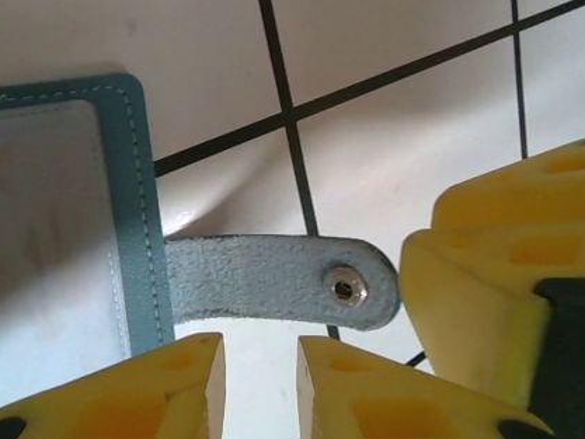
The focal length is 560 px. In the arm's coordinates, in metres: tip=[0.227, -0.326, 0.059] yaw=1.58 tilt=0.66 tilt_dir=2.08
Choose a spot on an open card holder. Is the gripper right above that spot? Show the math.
Open card holder: pixel (138, 226)
Where the gripper would land: (156, 281)
Offset right in the picture ≈ -0.004 m
Offset up in the picture ≈ 0.014 m
Picture right, in the arm's axes = (cos(yaw), sin(yaw)) = (cos(1.58), sin(1.58)) = (-0.009, 1.000)
Picture up, in the arm's axes = (-sin(yaw), cos(yaw)) = (-1.000, -0.009)
Move = offset right × picture right + offset up × picture up = -0.004 × (-0.009, 1.000) + 0.014 × (-1.000, -0.009) = (-0.014, -0.004) m
Target = tip + move = (0.227, -0.326) + (-0.014, -0.004) = (0.213, -0.330) m
Distance to move = √((-0.014)² + (-0.004)²) = 0.015 m
Lined up (within 0.02 m)? 0.015 < 0.02, so yes
